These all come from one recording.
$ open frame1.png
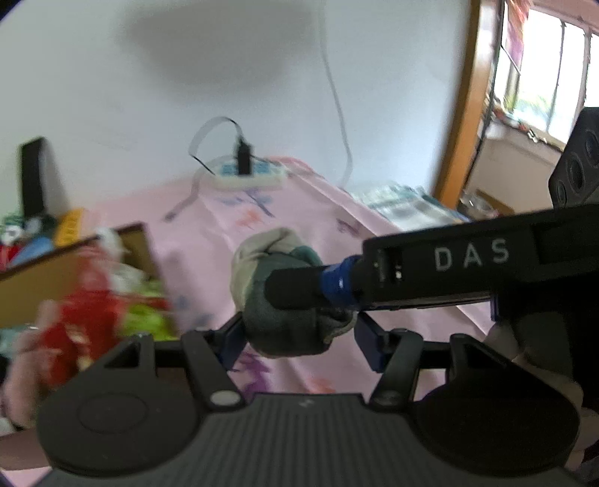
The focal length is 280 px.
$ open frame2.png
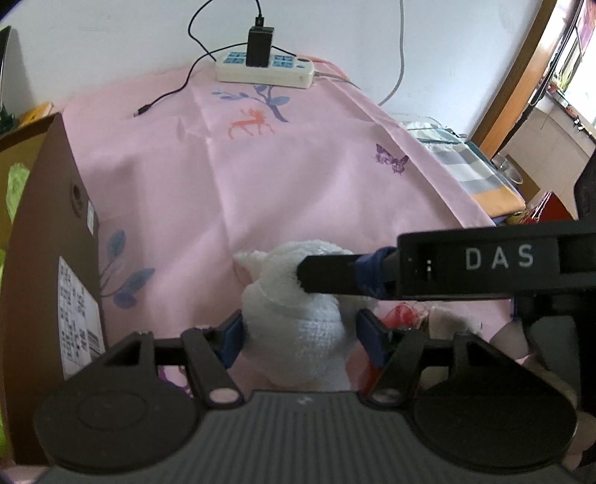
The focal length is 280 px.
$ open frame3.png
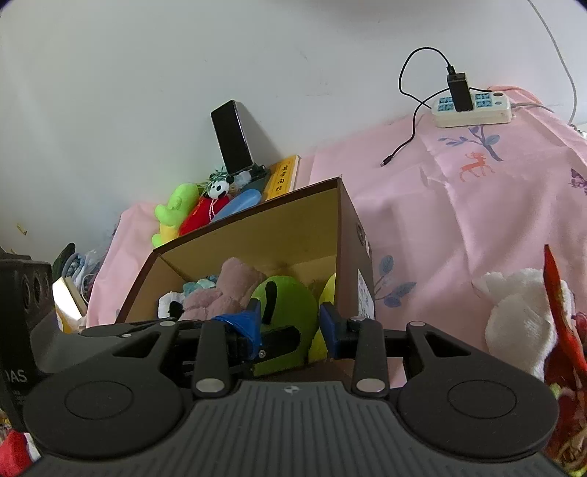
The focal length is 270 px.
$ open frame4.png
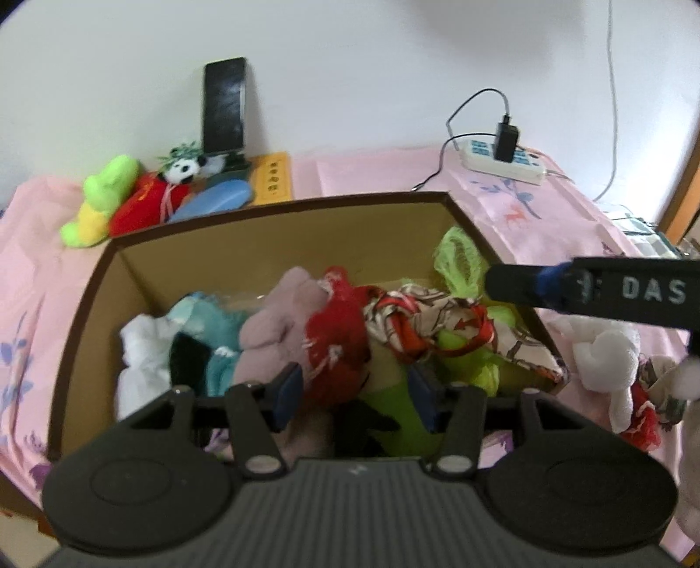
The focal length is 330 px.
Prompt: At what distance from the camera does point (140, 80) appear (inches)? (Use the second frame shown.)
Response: 13.8 in

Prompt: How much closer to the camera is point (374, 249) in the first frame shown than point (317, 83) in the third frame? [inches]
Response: 16.6 in

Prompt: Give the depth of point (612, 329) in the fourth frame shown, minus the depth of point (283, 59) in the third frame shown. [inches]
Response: -9.4 in

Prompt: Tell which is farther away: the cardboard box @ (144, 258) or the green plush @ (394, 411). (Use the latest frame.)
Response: The cardboard box

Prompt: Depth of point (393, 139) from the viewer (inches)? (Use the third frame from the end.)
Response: 13.9 in

